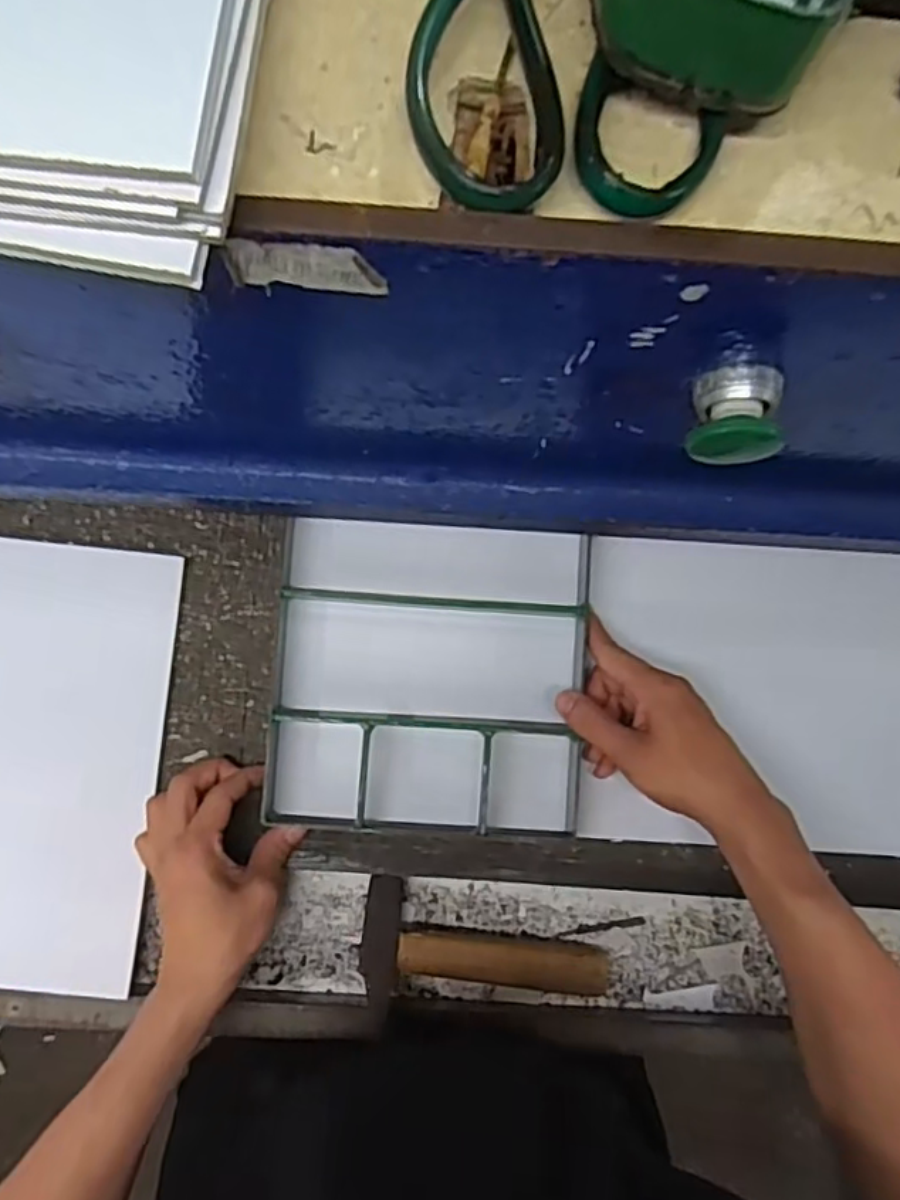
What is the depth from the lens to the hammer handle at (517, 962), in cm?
56.6
